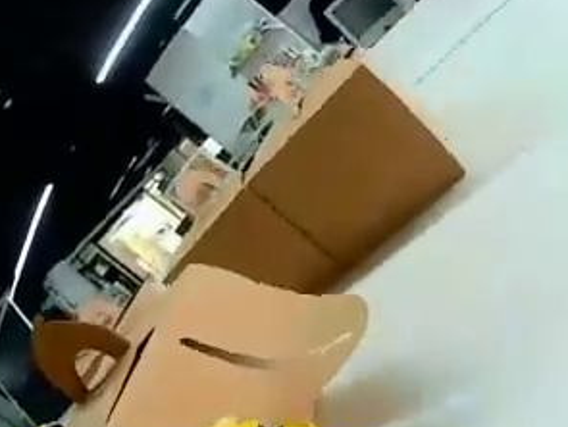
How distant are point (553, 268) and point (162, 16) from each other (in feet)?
16.543

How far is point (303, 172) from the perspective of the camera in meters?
0.222

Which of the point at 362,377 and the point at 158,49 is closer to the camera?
the point at 362,377

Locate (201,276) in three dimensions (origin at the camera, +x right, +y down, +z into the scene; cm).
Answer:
(-3.4, 2.6, 16.5)

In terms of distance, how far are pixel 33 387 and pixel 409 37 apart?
100.1 centimetres

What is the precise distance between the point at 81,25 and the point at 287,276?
142.82 inches

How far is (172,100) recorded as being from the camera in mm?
5023

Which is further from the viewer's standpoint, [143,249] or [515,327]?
[143,249]

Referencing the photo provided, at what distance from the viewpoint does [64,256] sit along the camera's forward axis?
4.621 m

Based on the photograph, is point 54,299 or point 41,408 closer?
point 41,408

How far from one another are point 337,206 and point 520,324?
0.427 ft

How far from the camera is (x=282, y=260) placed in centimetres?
25.2

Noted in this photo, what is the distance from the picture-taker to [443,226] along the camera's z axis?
0.195 meters

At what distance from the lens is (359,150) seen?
211mm

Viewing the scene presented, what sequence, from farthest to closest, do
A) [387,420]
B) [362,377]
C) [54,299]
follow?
[54,299]
[362,377]
[387,420]

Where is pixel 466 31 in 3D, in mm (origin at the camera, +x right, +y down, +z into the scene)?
(200, -201, 381)

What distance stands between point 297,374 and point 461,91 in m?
0.256

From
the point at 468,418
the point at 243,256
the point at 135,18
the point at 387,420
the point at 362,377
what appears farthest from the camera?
the point at 135,18

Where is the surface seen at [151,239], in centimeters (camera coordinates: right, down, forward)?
(-170.9, 32.5, 503.8)

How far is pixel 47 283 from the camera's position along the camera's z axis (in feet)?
14.998

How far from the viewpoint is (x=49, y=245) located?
4.583 meters

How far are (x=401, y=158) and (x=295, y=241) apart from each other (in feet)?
0.262

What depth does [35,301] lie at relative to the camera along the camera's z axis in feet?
14.817
